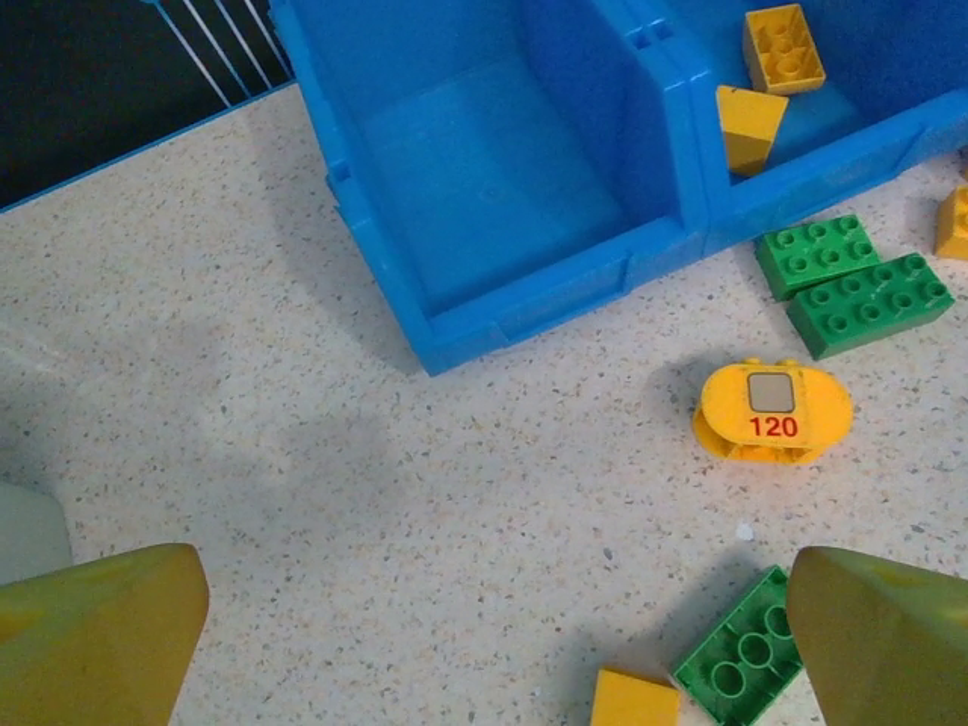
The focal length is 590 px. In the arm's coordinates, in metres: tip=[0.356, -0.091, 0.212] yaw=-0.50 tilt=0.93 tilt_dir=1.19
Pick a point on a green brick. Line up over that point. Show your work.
Green brick: pixel (888, 298)
Going straight down, the gripper lands at: (562, 620)
Gap right in the picture ≈ 0.165 m
Gap up in the picture ≈ 0.144 m
Picture right, in the arm's axes = (cos(yaw), sin(yaw)) = (cos(-0.50), sin(-0.50)) = (0.878, -0.479)
Picture up, in the arm's axes = (-sin(yaw), cos(yaw)) = (0.479, 0.878)
Move = gap right × picture right + gap up × picture up = 0.165 × (0.878, -0.479) + 0.144 × (0.479, 0.878) = (0.214, 0.047) m
Target = tip + move = (0.356, -0.091) + (0.214, 0.047) = (0.570, -0.044) m
Distance to move = √(0.214² + 0.047²) = 0.219 m
Lined up before the move (within 0.02 m)? 0.219 ≥ 0.02, so no
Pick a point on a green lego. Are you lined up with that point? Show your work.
Green lego: pixel (737, 672)
Going straight down, the gripper lands at: (562, 620)
Gap right in the picture ≈ 0.070 m
Gap up in the picture ≈ -0.020 m
Picture right, in the arm's axes = (cos(yaw), sin(yaw)) = (cos(-0.50), sin(-0.50)) = (0.878, -0.479)
Picture up, in the arm's axes = (-sin(yaw), cos(yaw)) = (0.479, 0.878)
Move = gap right × picture right + gap up × picture up = 0.070 × (0.878, -0.479) + (-0.020) × (0.479, 0.878) = (0.052, -0.051) m
Target = tip + move = (0.356, -0.091) + (0.052, -0.051) = (0.408, -0.142) m
Distance to move = √(0.052² + (-0.051)²) = 0.073 m
Lined up (within 0.02 m)? 0.073 ≥ 0.02, so no
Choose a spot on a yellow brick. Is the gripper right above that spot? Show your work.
Yellow brick: pixel (750, 114)
Going straight down, the gripper lands at: (562, 620)
Gap right in the picture ≈ 0.117 m
Gap up in the picture ≈ 0.254 m
Picture right, in the arm's axes = (cos(yaw), sin(yaw)) = (cos(-0.50), sin(-0.50)) = (0.878, -0.479)
Picture up, in the arm's axes = (-sin(yaw), cos(yaw)) = (0.479, 0.878)
Move = gap right × picture right + gap up × picture up = 0.117 × (0.878, -0.479) + 0.254 × (0.479, 0.878) = (0.224, 0.167) m
Target = tip + move = (0.356, -0.091) + (0.224, 0.167) = (0.580, 0.076) m
Distance to move = √(0.224² + 0.167²) = 0.279 m
Lined up (within 0.02 m)? 0.279 ≥ 0.02, so no
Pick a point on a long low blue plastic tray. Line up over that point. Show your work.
Long low blue plastic tray: pixel (522, 150)
Going straight down, the gripper lands at: (562, 620)
Gap right in the picture ≈ -0.012 m
Gap up in the picture ≈ 0.279 m
Picture right, in the arm's axes = (cos(yaw), sin(yaw)) = (cos(-0.50), sin(-0.50)) = (0.878, -0.479)
Picture up, in the arm's axes = (-sin(yaw), cos(yaw)) = (0.479, 0.878)
Move = gap right × picture right + gap up × picture up = -0.012 × (0.878, -0.479) + 0.279 × (0.479, 0.878) = (0.123, 0.251) m
Target = tip + move = (0.356, -0.091) + (0.123, 0.251) = (0.479, 0.160) m
Distance to move = √(0.123² + 0.251²) = 0.280 m
Lined up before the move (within 0.02 m)? 0.280 ≥ 0.02, so no
